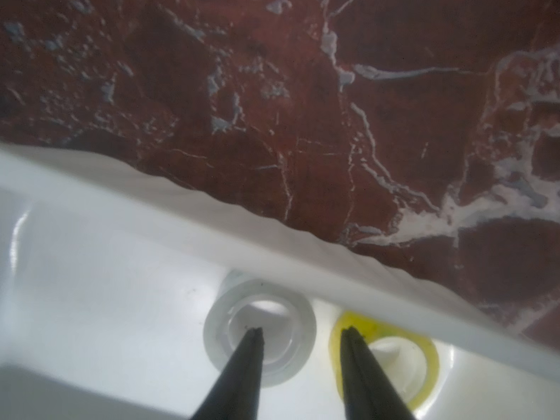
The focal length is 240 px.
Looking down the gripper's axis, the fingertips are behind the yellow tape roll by 1.0 centimeters.
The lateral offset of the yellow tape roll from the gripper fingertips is 3.2 centimeters to the right.
